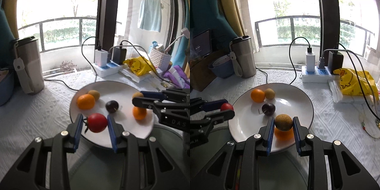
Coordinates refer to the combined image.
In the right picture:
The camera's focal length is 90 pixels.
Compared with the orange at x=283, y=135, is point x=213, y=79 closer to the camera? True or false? False
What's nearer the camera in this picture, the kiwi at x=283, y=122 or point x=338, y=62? Should be the kiwi at x=283, y=122.
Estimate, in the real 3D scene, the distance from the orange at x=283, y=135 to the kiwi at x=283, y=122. Roughly 3 cm.
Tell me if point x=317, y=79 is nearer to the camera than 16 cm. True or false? False
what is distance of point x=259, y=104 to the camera 22 cm.
